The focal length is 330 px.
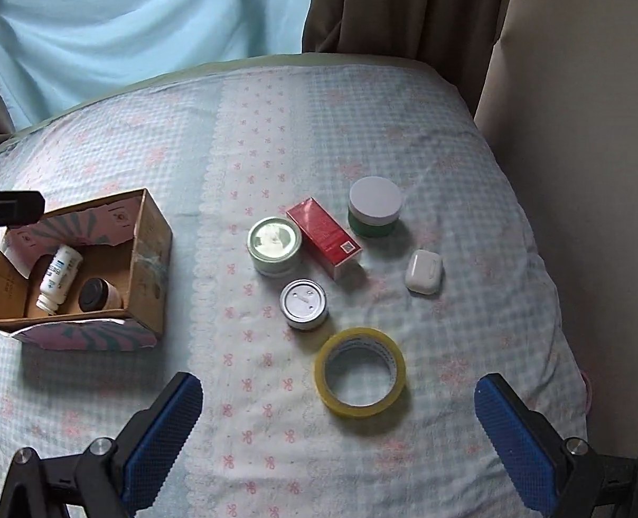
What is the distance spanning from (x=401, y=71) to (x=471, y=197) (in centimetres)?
38.7

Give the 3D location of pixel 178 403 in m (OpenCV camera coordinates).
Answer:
(-0.046, 0.046, 0.090)

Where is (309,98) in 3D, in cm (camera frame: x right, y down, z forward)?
(-2.3, -32.1, 59.0)

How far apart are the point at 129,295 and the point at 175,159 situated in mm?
315

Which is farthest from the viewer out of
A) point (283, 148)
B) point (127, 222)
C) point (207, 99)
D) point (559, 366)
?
point (207, 99)

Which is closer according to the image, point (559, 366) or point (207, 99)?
point (559, 366)

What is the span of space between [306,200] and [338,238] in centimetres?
10.6

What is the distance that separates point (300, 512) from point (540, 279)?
44.7 cm

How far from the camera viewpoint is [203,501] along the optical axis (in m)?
0.270

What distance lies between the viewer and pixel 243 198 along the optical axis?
47.1 centimetres

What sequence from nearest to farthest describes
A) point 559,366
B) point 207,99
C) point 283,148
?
point 559,366 < point 283,148 < point 207,99

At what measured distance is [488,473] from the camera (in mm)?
270

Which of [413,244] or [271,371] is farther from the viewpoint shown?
[413,244]

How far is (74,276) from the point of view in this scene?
402mm

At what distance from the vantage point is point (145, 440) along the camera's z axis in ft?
0.230

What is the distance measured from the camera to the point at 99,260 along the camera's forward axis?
1.397 ft

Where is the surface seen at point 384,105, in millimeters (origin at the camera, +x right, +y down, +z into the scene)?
(124, -304, 576)

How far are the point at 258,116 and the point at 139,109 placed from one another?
316mm

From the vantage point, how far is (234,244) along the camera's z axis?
43.7 centimetres

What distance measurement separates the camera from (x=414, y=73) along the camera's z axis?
64.7 centimetres

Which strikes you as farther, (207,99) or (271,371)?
(207,99)

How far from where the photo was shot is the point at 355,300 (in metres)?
0.394

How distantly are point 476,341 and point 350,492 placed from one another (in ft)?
0.763
